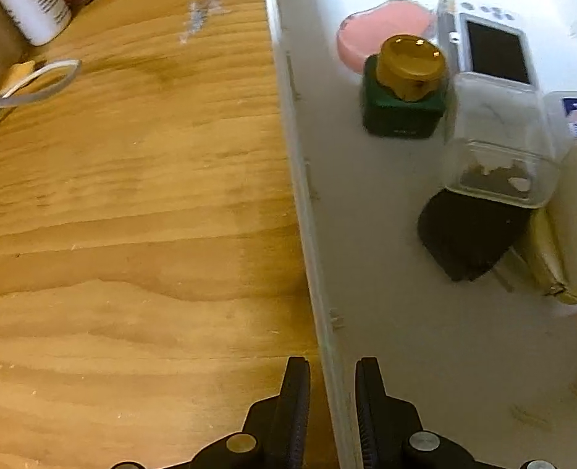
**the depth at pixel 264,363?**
approximately 162 mm

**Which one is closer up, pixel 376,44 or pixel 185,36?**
pixel 376,44

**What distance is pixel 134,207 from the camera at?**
approximately 190 mm

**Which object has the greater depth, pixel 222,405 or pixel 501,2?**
pixel 501,2

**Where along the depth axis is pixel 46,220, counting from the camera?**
approximately 192 mm

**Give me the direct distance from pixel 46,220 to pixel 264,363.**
approximately 152 mm

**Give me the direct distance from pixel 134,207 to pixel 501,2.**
approximately 299 mm

